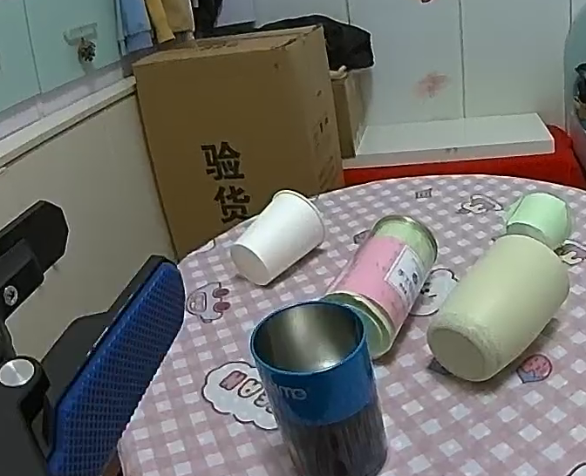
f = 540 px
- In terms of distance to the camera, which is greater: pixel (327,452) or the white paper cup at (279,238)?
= white paper cup at (279,238)
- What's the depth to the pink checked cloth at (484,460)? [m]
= 0.31
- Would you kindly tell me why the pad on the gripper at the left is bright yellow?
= The gripper's pad is actually blue, not yellow.
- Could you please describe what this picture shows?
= Several cups and cylindrical containers sit on a table with a checked, cartoon-patterned cloth, with a large cardboard box behind it and part of a gripper on the left.
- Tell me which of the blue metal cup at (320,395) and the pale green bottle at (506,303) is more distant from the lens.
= pale green bottle
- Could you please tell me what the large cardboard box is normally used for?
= It is normally used for packing, storing or shipping goods.
